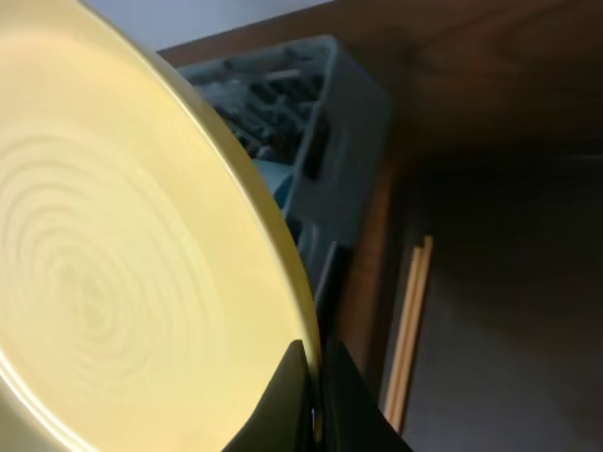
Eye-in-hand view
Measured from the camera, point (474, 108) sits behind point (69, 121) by 24.5 cm.
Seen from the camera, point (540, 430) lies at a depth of 26.0 cm.
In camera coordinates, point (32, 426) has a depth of 16.4 cm.
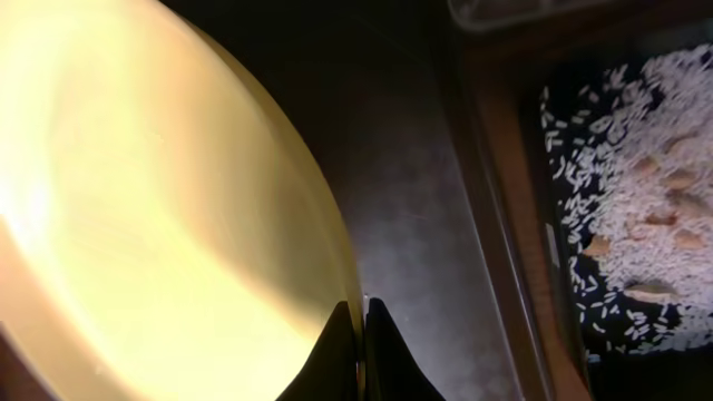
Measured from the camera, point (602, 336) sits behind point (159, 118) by 8.7 cm.
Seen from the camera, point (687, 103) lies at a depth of 19.2 cm.
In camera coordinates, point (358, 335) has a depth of 7.6 cm.
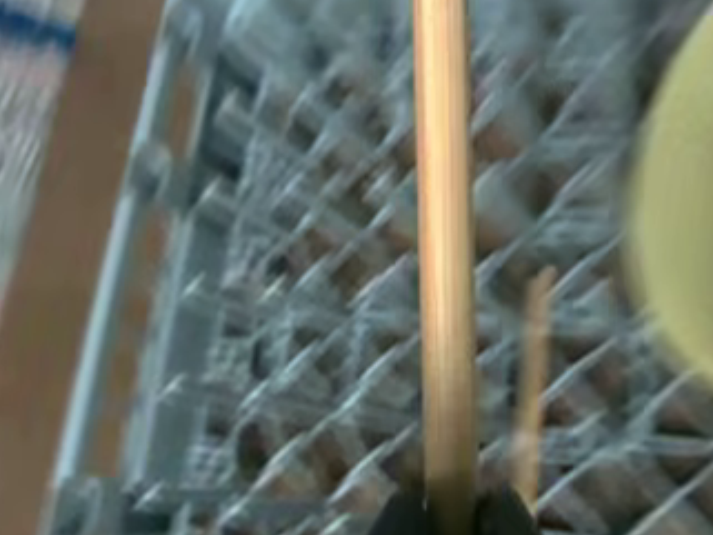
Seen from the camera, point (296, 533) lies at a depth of 39.8 cm.
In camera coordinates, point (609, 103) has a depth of 37.6 cm.
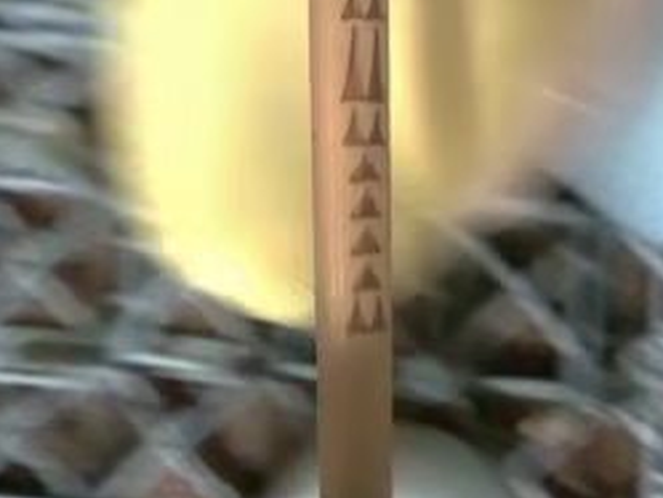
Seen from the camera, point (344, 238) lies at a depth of 8.3 cm.
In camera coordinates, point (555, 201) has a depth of 26.6 cm.
